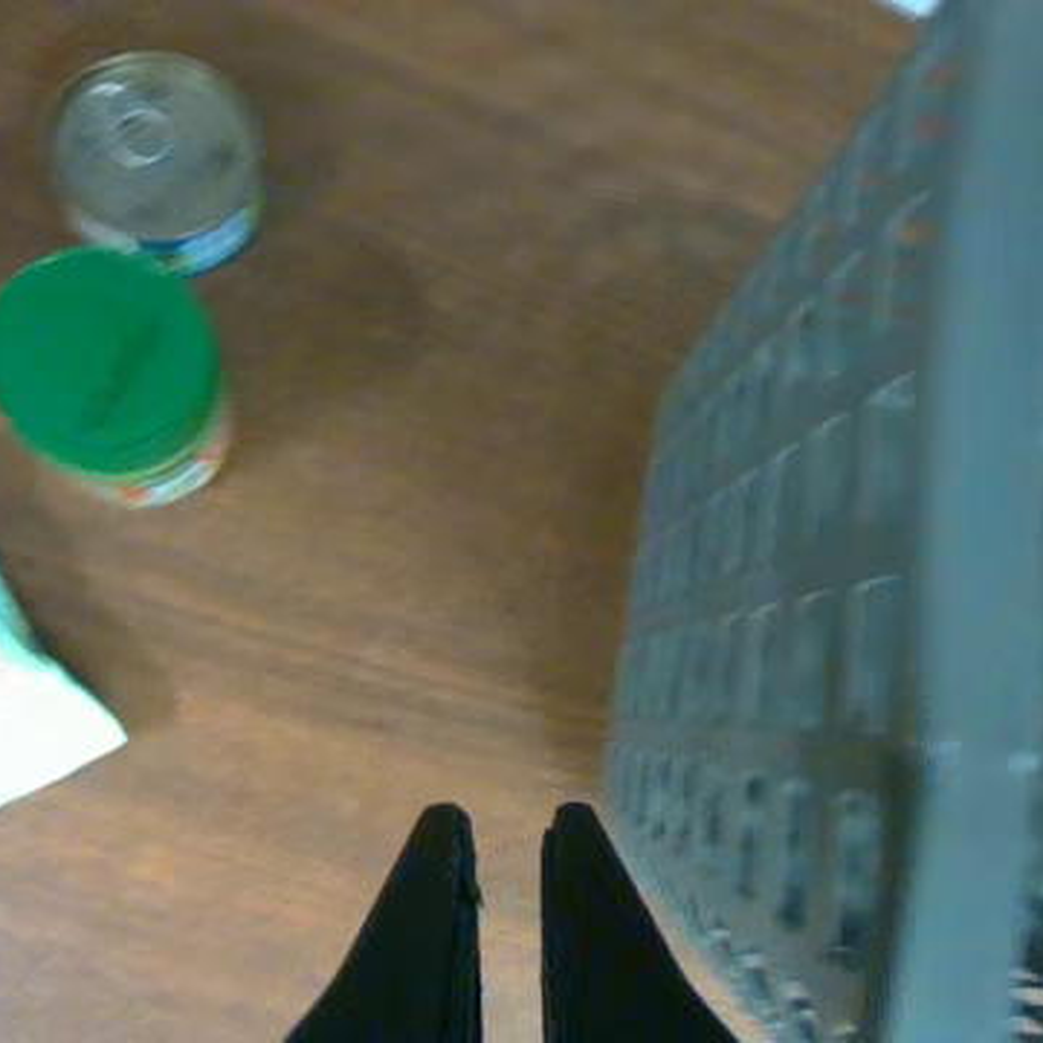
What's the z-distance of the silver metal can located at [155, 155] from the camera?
34.5 cm
